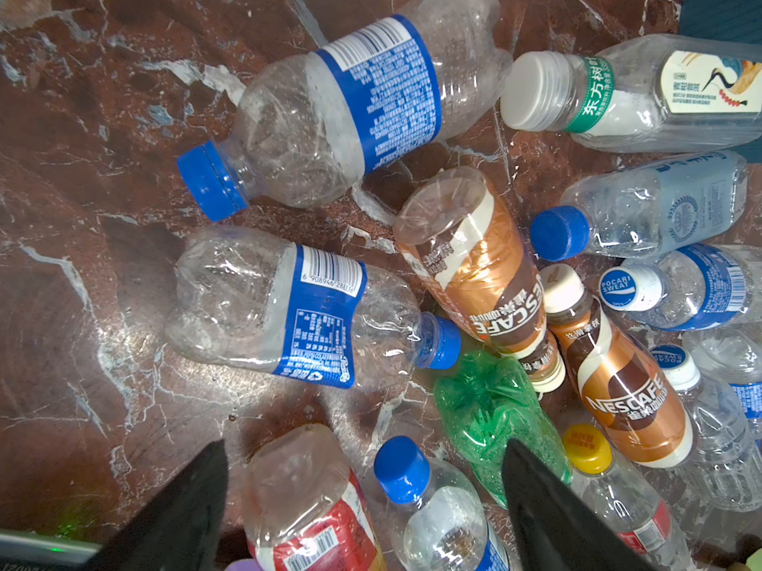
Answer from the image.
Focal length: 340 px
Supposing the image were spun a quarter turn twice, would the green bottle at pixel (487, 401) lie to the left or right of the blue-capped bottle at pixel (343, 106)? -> left
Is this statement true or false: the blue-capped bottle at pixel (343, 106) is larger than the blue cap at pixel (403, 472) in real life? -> true
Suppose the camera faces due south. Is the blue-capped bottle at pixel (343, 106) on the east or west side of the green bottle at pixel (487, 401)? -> east
